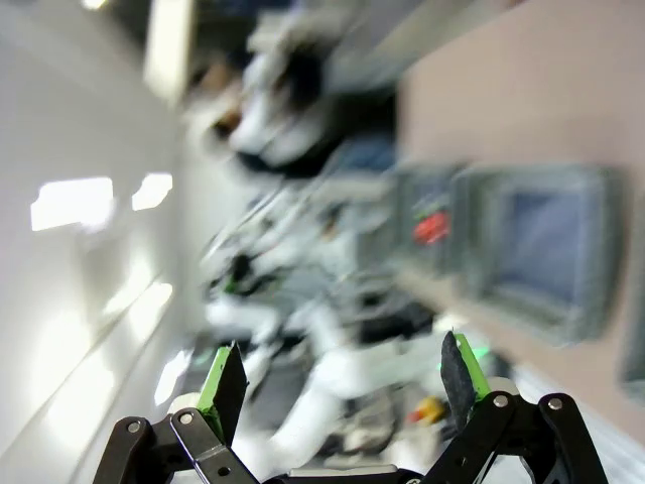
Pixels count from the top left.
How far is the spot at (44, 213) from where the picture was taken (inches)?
74.2 inches.

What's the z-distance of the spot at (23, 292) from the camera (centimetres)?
It's 159.4 centimetres away.

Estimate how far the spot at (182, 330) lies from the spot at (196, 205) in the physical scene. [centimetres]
I'd say 206.8 centimetres.

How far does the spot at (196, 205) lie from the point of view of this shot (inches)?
233.2 inches.

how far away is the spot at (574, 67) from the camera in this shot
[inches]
I'd say 14.9 inches.

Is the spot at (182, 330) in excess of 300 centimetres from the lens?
Yes

